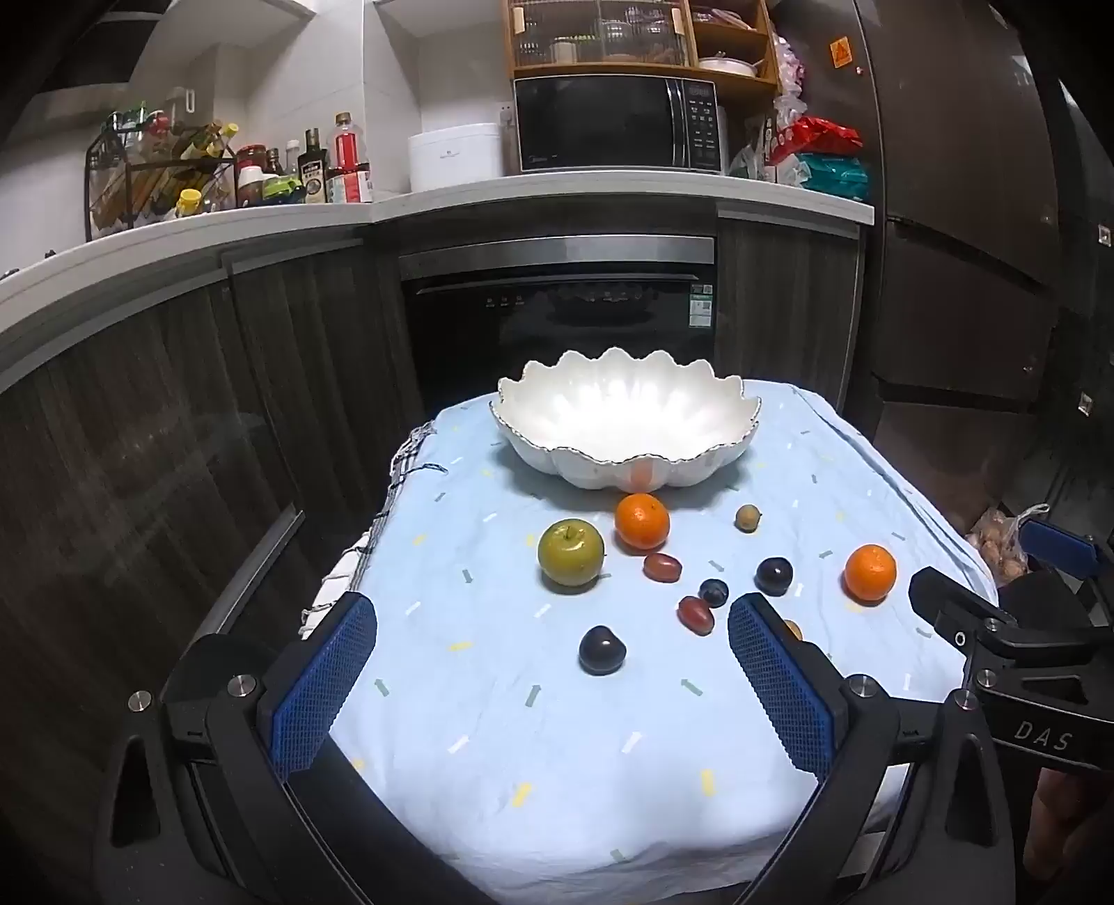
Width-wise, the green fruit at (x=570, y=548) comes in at 5 centimeters.
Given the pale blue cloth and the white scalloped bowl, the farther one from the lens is the white scalloped bowl.
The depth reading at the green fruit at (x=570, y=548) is 29 centimeters.
